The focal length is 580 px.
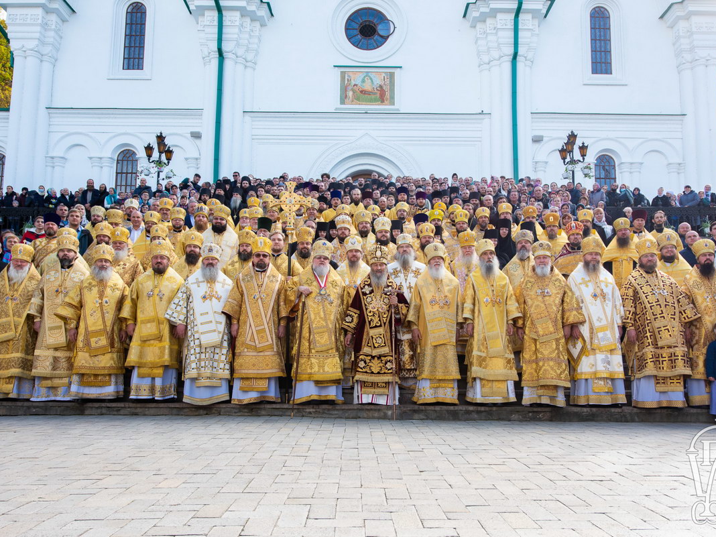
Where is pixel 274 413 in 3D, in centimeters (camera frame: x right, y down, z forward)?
(-99, 172, 689)

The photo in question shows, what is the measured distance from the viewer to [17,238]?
8.57 meters

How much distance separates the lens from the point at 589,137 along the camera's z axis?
64.3 feet

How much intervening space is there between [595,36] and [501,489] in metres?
20.5

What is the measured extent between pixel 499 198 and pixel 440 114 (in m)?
7.76

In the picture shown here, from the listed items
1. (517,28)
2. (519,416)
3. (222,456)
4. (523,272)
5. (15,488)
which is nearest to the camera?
(15,488)

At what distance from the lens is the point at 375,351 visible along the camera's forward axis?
693cm

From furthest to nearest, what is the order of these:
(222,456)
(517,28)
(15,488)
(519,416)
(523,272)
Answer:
(517,28)
(523,272)
(519,416)
(222,456)
(15,488)

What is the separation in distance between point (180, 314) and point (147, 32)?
1659 cm

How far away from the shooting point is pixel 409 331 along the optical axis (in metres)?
7.29

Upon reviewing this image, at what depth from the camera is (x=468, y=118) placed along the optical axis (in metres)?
19.4

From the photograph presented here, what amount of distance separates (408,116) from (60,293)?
1422 centimetres

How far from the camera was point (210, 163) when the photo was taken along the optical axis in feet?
62.6

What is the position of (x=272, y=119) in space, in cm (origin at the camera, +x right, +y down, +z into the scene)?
(-287, -500, 1955)

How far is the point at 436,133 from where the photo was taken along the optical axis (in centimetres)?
1946

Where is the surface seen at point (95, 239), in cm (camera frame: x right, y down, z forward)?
(-378, -42, 841)

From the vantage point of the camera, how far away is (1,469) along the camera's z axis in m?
4.08

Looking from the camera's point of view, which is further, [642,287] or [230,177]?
[230,177]

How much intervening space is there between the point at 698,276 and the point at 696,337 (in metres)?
0.81

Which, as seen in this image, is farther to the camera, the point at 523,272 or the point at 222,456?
the point at 523,272

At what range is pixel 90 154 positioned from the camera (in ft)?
65.1

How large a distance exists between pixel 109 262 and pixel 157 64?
1476cm

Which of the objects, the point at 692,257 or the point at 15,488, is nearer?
the point at 15,488
